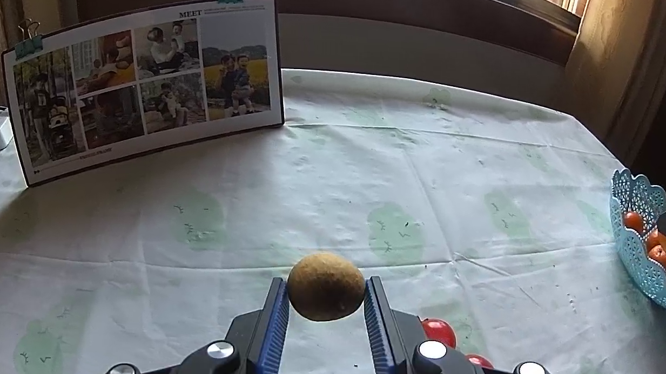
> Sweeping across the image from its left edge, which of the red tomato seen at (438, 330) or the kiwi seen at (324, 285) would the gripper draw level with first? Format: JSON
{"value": "the kiwi"}
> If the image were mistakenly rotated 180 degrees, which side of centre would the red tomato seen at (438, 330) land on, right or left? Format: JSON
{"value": "left"}
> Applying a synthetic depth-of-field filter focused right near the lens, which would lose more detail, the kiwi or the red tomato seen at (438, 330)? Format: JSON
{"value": "the red tomato"}
